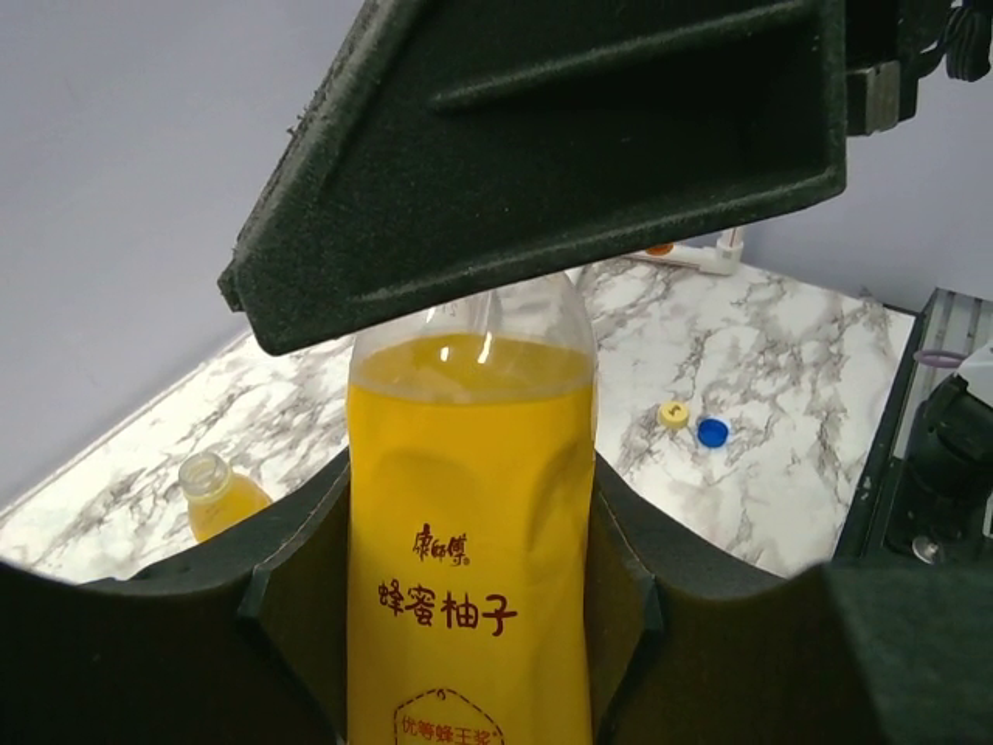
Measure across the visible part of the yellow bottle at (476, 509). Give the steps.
Actual span ≈ 4.0 cm
Edge pixels: (351, 509), (588, 509)
Span in the image = 588 - 351 = 237 px
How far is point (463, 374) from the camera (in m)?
0.093
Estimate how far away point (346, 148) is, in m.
0.072
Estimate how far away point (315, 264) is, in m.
0.075
